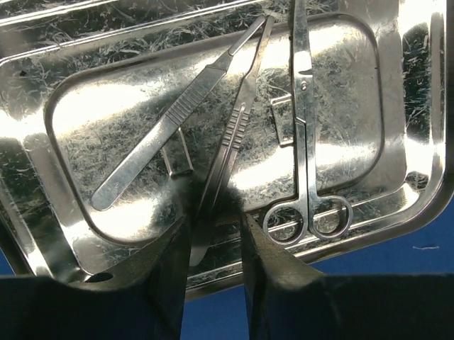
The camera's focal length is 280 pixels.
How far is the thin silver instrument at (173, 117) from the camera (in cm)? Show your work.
Actual span ≈ 12.7 cm
Opposite edges: (94, 207), (263, 16)
Apparent span = sqrt((263 - 94)^2 + (207 - 16)^2) = 255 px
Depth = focal length * actual span / apparent span = 280 * 12.7 / 255 = 13.9 cm
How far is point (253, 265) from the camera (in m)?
0.084
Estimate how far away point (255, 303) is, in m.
0.078
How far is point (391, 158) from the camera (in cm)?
15.9
